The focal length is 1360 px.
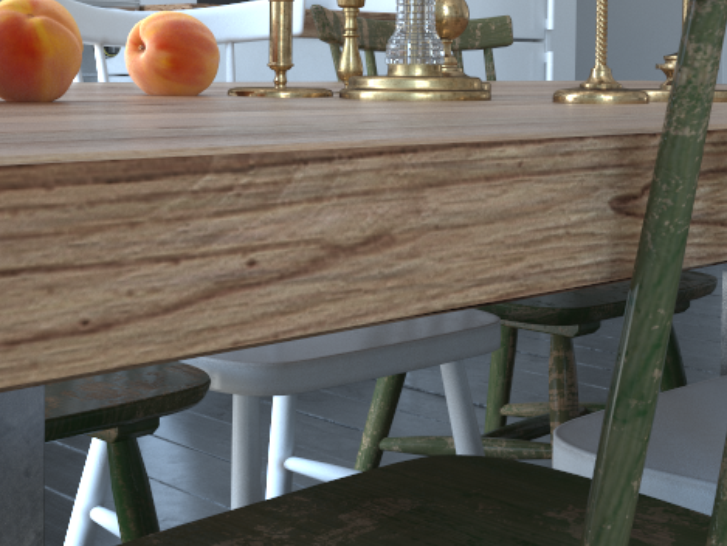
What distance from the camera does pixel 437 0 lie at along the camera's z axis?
1.38m

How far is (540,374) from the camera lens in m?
3.38

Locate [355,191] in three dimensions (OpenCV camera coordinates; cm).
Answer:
(0, -3, 46)

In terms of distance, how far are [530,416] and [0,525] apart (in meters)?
1.71

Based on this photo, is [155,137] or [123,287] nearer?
[123,287]

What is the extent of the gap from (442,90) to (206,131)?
67 cm

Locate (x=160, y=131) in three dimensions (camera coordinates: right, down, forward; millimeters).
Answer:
(-85, -59, 564)

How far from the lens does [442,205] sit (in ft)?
1.61

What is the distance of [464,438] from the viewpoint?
1695 millimetres

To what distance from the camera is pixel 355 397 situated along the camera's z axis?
3097mm

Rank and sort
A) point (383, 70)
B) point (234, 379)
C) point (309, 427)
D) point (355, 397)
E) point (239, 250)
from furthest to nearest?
point (383, 70) > point (355, 397) > point (309, 427) > point (234, 379) > point (239, 250)

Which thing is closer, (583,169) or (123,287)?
(123,287)

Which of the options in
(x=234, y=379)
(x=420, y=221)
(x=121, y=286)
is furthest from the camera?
(x=234, y=379)

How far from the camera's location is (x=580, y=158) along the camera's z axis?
0.55m

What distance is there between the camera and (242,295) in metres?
0.42

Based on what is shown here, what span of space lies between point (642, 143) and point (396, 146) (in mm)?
153

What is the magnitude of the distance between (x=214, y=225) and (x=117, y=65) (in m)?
2.87

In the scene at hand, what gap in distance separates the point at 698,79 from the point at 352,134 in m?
0.13

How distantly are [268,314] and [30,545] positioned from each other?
0.62 feet

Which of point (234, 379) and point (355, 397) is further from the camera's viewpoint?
point (355, 397)

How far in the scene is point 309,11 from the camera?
3.38 metres

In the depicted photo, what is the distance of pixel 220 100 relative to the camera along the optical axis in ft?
3.78

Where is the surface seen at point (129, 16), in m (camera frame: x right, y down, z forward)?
(-0.31, -0.34, 1.77)
